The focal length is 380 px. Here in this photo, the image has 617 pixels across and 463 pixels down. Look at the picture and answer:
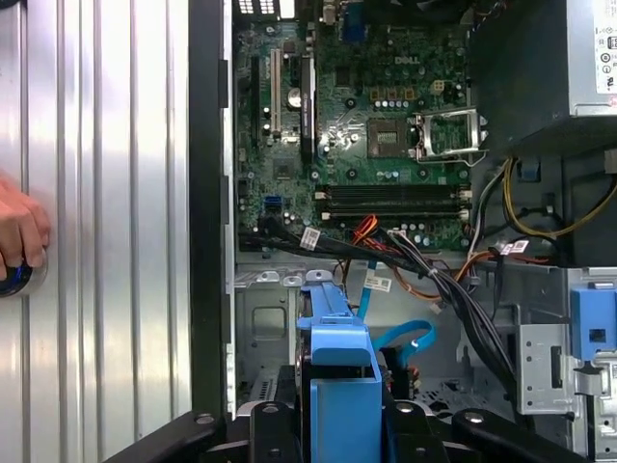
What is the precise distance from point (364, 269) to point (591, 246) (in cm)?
22.4

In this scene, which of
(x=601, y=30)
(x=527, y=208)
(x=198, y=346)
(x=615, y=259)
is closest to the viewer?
(x=198, y=346)

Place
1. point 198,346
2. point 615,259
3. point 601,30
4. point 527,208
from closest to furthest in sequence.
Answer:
point 198,346 < point 601,30 < point 615,259 < point 527,208

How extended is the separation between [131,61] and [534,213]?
1.545 feet

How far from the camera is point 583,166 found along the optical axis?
385 mm

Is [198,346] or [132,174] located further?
[132,174]

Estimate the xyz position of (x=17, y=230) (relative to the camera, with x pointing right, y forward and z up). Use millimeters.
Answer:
(-275, 361, 5)

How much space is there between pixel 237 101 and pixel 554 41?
28.3 cm

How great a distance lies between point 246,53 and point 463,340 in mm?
361

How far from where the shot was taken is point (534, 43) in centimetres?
30.1

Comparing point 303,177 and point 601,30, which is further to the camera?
point 303,177

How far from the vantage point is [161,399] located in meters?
0.414

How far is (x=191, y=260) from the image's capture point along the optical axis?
9.47 inches

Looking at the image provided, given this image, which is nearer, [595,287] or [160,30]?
[595,287]

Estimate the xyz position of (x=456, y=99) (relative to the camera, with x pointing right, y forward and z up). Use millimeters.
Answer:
(160, 404, 144)

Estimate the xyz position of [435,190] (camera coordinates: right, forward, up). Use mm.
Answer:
(133, 395, 47)

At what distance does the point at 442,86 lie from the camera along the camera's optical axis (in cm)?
39.4

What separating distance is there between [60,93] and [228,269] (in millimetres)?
329

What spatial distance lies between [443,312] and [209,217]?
0.289 meters

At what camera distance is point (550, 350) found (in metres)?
0.256

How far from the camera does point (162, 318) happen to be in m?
0.416

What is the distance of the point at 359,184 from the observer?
1.317 feet

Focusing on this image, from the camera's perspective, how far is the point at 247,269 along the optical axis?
404 millimetres
